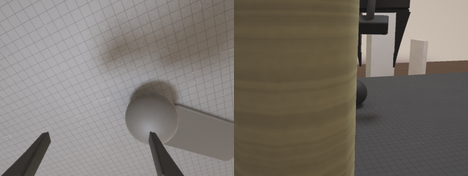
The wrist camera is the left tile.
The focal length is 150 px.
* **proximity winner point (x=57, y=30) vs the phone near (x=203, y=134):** point (x=57, y=30)
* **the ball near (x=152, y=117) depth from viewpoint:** 15.7 centimeters
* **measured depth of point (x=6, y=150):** 26.0 centimeters
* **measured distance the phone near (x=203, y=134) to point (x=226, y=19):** 16.8 centimeters
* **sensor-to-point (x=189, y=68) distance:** 19.5 centimeters
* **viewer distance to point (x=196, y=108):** 22.4 centimeters
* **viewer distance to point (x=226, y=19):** 16.9 centimeters
